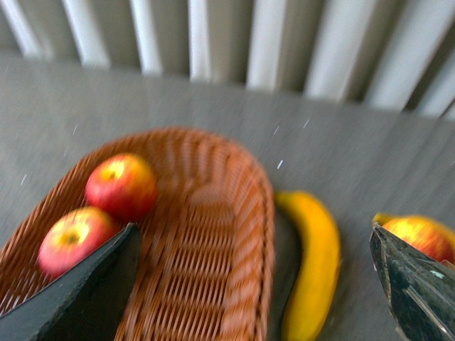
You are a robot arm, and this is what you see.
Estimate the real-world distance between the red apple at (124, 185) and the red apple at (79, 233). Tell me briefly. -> roughly 6.2 cm
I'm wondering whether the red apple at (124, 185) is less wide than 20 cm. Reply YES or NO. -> YES
